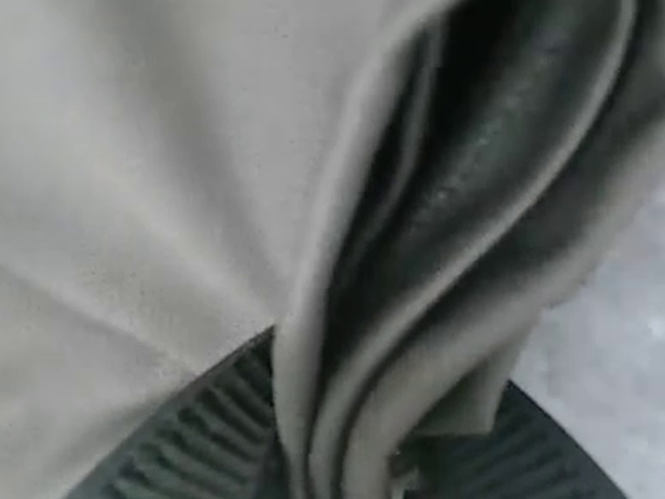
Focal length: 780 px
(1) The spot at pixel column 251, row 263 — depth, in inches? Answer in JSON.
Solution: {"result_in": 6}
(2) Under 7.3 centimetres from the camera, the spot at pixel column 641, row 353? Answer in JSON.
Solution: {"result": false}
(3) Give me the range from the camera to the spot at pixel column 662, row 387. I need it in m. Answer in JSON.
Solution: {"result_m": 0.16}
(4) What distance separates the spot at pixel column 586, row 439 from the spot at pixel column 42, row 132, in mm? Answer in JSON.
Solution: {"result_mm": 123}
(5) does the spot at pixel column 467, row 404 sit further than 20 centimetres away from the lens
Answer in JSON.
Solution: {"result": false}
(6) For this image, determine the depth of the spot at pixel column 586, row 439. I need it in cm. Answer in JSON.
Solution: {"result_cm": 17}
